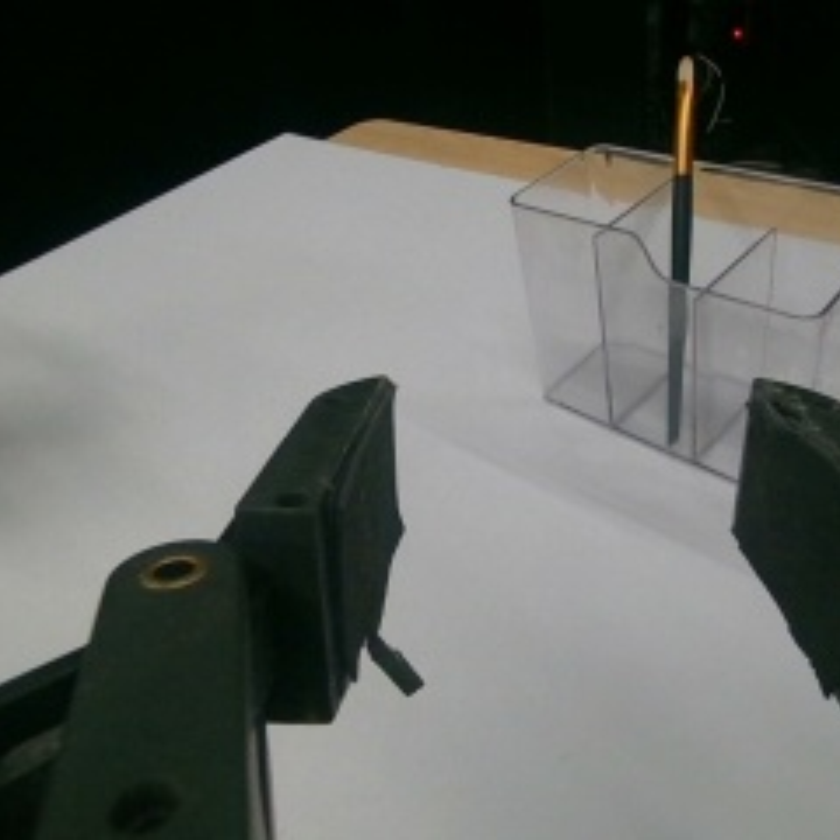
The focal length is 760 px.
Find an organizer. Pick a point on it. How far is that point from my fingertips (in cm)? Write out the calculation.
Where the fingertips would meet: at (569, 463), depth ≈ 11.2 cm
Organizer: at (705, 299), depth ≈ 25.6 cm
Forward = object depth - fingertip depth = 25.6 - 11.2 = 14.4 cm
Right of the fingertips ≈ 5.7 cm
Down from the fingertips ≈ -4.7 cm
Total distance = √(forward² + right² + down²) = √(14.4² + 5.7² + (-4.7)²) = 16.2 cm
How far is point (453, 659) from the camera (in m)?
0.265
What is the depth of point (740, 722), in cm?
23.5
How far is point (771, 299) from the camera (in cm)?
30.9
